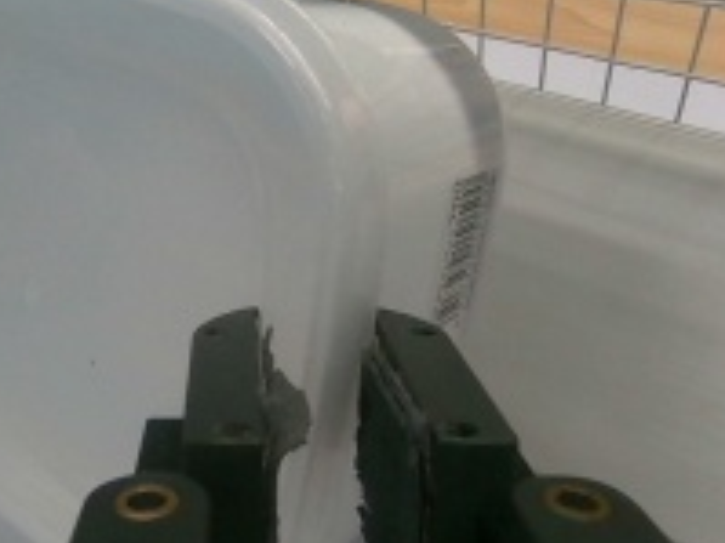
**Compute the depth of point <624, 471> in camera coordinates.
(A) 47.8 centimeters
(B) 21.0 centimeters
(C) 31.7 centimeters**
(B)

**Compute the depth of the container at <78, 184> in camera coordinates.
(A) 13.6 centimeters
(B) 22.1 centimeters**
(A)

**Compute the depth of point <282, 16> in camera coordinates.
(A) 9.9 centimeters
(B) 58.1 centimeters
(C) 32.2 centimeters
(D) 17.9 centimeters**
(A)

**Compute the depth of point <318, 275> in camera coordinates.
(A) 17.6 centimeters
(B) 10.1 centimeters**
(B)

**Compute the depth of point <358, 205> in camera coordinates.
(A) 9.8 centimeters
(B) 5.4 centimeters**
(A)

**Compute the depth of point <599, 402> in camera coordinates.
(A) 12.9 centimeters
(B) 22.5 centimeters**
(B)

